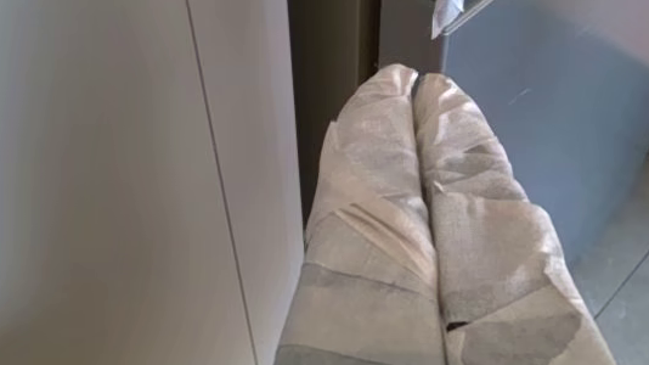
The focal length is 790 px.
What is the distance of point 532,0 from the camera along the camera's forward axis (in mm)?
507

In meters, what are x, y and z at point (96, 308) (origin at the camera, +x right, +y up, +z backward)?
(-0.138, -0.075, -0.487)

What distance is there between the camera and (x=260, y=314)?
0.679 meters

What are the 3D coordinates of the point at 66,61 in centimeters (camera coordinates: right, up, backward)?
(-11.7, 5.5, -35.9)

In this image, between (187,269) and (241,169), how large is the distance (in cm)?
7.9

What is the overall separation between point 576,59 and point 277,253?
0.291 m

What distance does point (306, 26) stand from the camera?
51.2 centimetres

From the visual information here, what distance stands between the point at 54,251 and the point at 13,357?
73mm

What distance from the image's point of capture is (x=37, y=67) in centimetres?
34.8

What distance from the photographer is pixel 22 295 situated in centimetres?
42.8

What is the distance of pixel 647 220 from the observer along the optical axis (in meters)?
1.310

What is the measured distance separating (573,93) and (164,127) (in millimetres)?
404

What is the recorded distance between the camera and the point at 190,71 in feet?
1.401

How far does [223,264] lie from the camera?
0.580 m

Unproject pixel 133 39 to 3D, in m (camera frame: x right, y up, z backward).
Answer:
(-0.092, 0.069, -0.382)

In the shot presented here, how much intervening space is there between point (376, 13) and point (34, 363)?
0.291m

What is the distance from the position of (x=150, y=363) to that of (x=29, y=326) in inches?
5.66

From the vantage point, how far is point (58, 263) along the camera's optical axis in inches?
17.21
